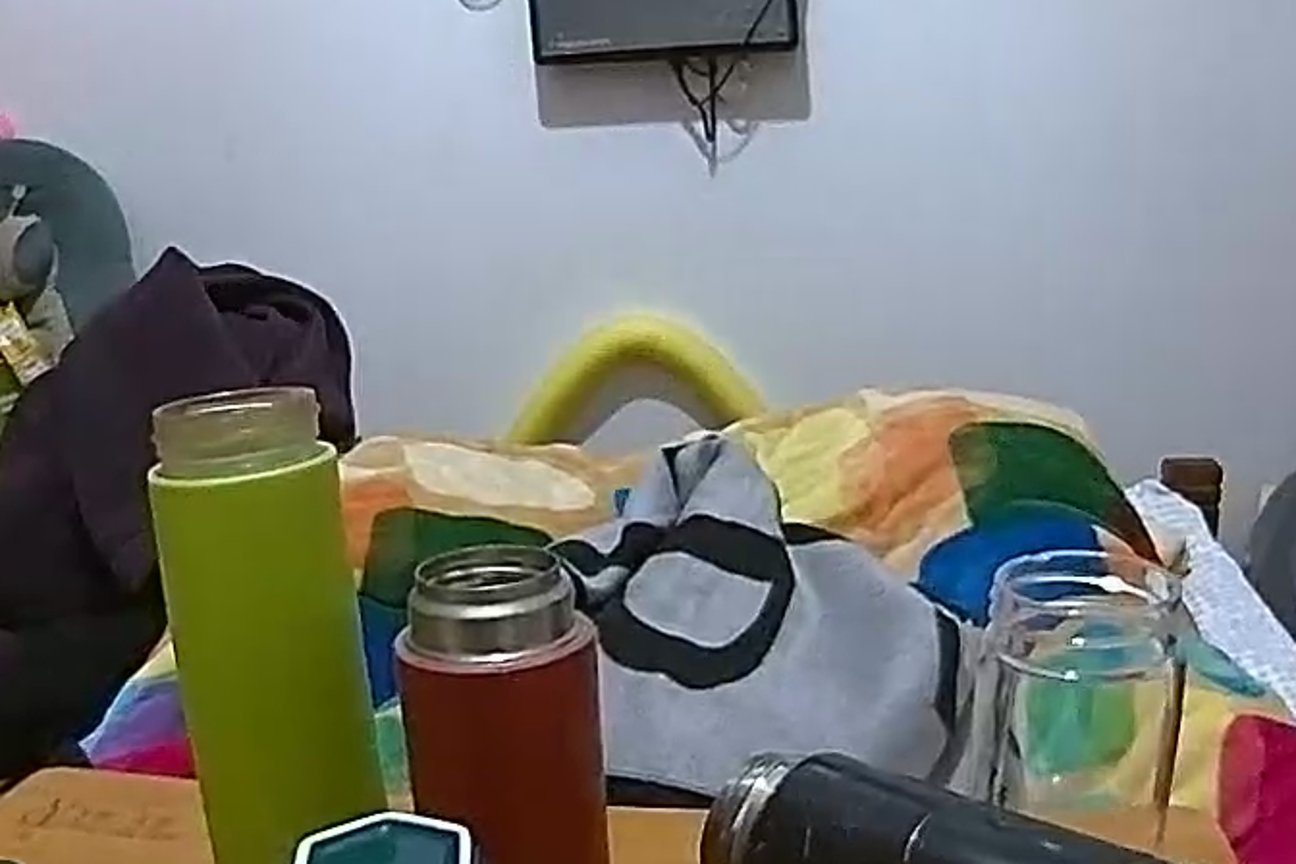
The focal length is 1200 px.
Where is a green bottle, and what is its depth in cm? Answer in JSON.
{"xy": [243, 469], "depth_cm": 35.4}
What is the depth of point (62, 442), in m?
1.087
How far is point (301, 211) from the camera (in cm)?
193.1
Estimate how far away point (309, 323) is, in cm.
123.0
